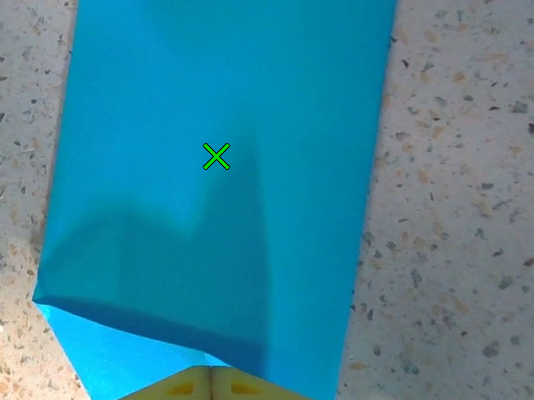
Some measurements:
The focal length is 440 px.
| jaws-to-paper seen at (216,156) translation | 1 mm to the right, 35 mm up and 55 mm forward |
